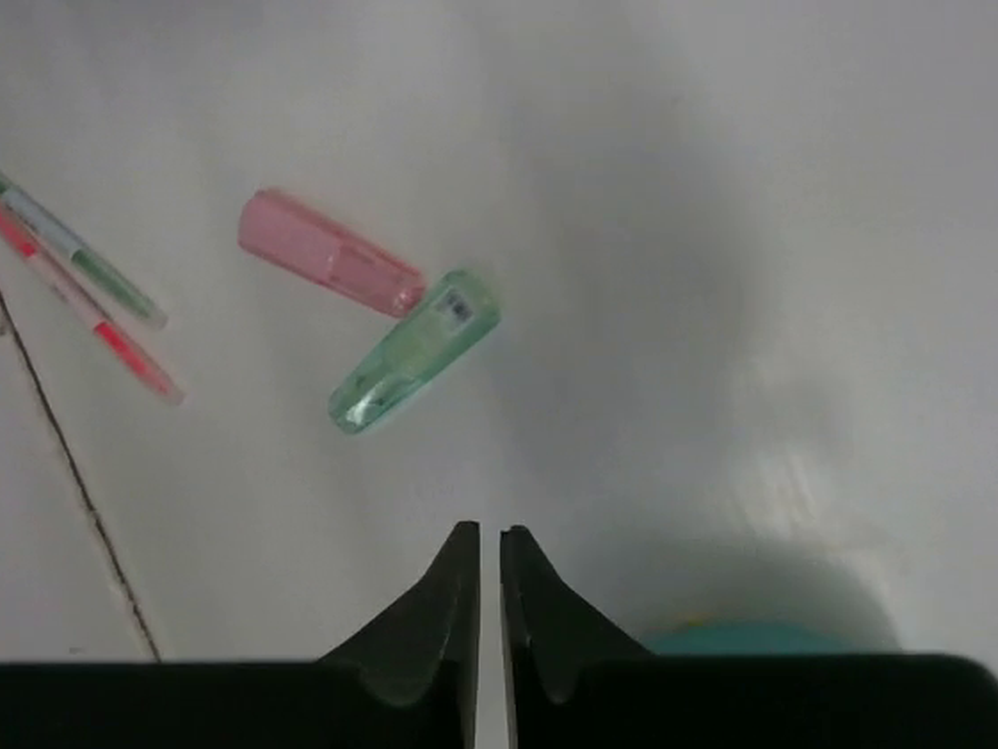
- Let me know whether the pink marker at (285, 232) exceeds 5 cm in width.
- No.
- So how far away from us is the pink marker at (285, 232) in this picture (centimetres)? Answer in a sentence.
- That's 29.3 cm.
